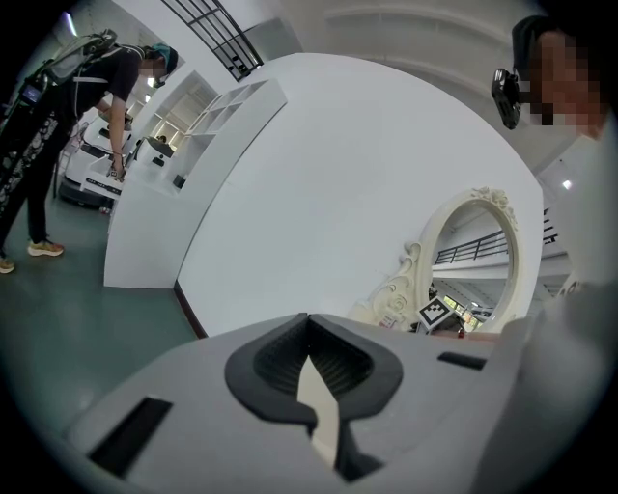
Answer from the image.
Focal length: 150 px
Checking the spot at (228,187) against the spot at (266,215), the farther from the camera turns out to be the spot at (228,187).
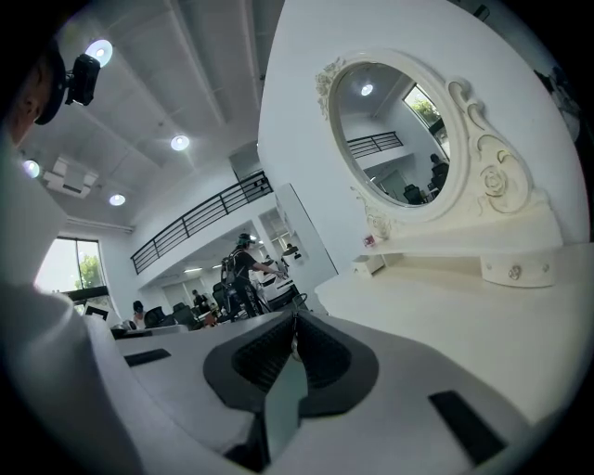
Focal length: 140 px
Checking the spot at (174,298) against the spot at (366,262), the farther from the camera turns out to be the spot at (174,298).
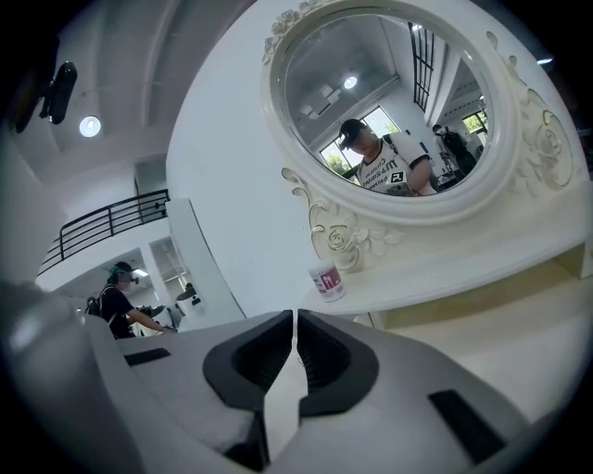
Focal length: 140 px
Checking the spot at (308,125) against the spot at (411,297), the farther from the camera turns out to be the spot at (308,125).
